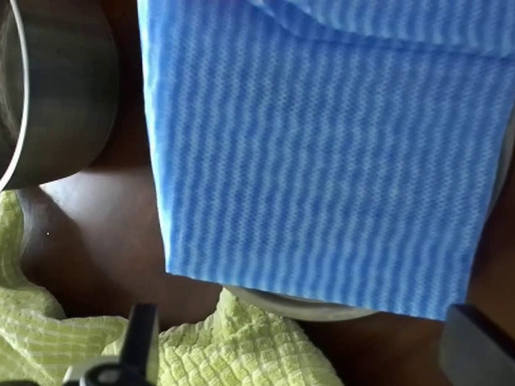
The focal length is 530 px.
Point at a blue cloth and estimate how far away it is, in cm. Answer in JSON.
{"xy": [329, 103], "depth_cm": 20.5}
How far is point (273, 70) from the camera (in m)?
0.204
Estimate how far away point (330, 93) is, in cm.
20.4
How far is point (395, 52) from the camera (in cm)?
19.7
